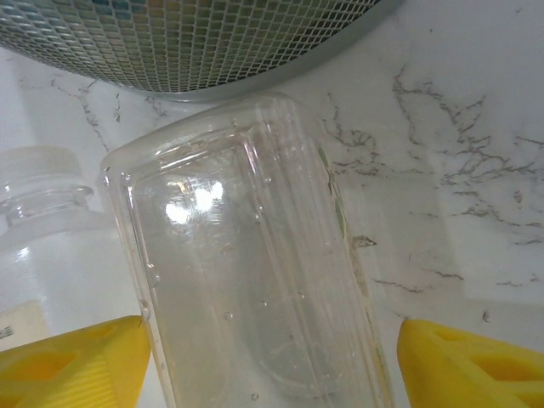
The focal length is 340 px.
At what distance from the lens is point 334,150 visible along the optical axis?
0.123m

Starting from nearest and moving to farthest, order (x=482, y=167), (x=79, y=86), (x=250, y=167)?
(x=482, y=167)
(x=250, y=167)
(x=79, y=86)

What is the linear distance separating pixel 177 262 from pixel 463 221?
0.364ft

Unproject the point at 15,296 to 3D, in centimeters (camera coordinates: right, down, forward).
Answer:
(-13.1, 4.6, 16.9)

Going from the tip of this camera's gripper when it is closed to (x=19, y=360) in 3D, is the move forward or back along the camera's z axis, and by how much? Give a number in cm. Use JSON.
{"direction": "back", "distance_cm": 2.6}

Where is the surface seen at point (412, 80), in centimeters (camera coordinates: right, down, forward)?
(4.9, -4.4, 11.5)

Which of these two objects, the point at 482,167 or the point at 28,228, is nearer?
the point at 482,167

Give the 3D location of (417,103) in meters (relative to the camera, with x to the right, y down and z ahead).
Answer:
(0.050, -0.036, 0.115)

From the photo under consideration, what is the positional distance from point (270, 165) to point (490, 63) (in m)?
0.081

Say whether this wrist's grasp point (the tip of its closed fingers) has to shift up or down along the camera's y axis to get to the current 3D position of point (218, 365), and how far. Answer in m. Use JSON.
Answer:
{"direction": "down", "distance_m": 0.030}

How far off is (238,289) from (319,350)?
0.039 metres

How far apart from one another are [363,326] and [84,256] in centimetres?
12.8

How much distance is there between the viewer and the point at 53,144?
16.1cm

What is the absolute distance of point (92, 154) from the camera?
0.154 metres

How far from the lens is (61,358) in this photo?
2.78 inches

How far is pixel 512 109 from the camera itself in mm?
107

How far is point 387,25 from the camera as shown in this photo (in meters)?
0.117

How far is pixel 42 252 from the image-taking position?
16.4 centimetres

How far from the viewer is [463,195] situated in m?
0.112

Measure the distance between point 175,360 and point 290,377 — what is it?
5.1 centimetres

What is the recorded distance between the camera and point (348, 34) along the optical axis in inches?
4.68

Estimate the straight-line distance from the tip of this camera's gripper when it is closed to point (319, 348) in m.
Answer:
0.041

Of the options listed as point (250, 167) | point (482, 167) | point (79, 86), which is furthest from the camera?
point (79, 86)

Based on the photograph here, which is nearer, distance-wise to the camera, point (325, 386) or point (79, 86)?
point (325, 386)

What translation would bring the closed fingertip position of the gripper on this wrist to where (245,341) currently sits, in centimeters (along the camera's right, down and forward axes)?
(-1.1, 1.8, 4.1)

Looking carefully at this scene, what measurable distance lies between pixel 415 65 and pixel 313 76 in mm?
36

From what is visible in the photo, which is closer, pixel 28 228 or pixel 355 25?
pixel 355 25
